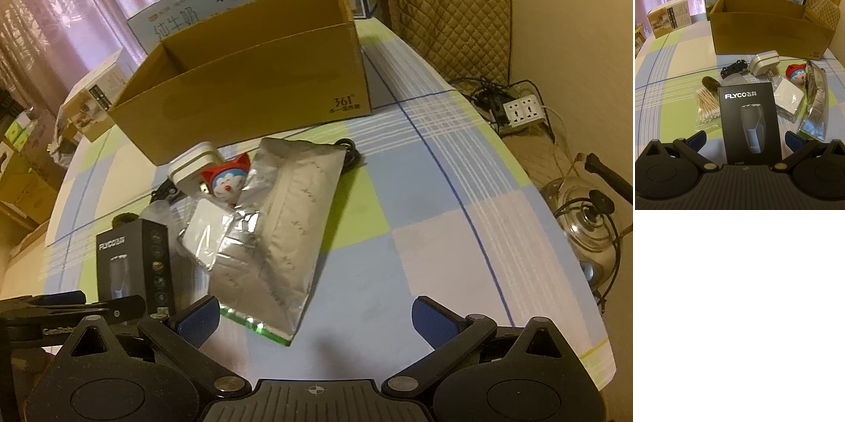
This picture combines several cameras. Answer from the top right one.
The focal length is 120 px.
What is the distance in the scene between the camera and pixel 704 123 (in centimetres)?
22.8

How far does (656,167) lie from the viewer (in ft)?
0.166

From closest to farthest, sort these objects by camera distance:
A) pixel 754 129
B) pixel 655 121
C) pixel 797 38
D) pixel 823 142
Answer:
1. pixel 754 129
2. pixel 823 142
3. pixel 655 121
4. pixel 797 38

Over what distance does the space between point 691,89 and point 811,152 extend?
10.41 inches

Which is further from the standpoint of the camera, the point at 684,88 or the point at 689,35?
the point at 689,35

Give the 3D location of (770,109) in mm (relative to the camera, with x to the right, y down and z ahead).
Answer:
(43, 6, 166)

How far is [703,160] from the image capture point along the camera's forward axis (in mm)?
67

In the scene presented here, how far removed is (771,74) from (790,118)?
104 mm

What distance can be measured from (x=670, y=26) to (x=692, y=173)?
1.852 ft

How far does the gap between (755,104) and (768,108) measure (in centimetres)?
2.0

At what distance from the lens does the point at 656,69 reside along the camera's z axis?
297mm

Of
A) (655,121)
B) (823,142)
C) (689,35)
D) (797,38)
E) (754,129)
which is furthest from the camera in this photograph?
(689,35)

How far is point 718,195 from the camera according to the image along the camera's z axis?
0.040 meters

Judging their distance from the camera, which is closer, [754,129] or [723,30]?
[754,129]

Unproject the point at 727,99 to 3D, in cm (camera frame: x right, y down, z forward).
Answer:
(-1.7, -0.8, 16.6)

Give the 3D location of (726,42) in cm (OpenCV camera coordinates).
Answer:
(-3.6, -15.8, 27.8)

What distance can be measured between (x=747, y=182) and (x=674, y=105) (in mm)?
251

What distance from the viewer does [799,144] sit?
100 mm

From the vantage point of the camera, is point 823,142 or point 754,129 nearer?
point 754,129

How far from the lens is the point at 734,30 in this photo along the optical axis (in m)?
0.245

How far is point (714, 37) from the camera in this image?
0.260 m

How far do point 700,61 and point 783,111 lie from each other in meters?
0.252

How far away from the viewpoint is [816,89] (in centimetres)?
19.2
